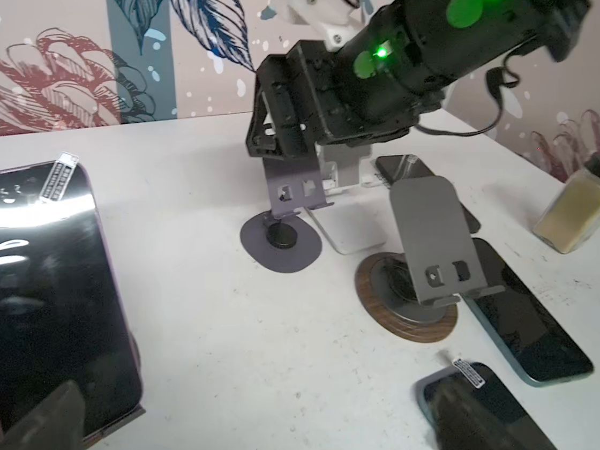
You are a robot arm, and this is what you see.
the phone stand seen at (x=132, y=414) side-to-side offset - Left by 7.2cm
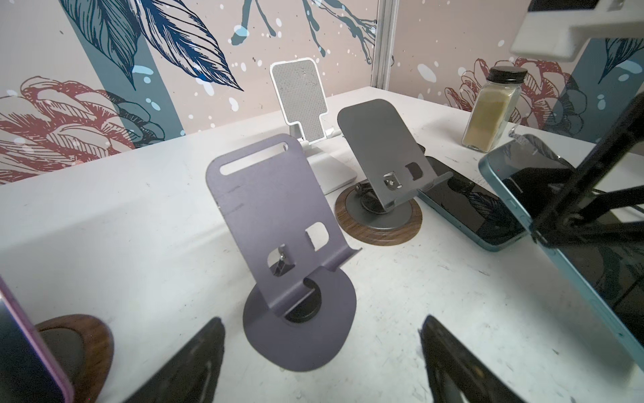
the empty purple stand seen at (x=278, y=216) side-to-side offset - Left by 2.4cm
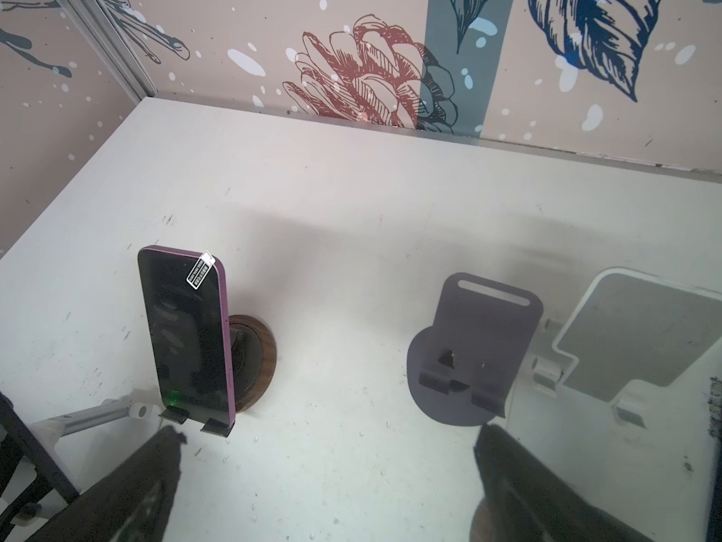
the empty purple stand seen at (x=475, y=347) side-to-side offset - Right by 9.9cm
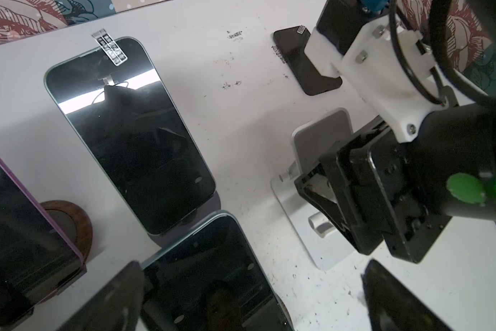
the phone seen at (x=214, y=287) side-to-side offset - Left by 2.3cm
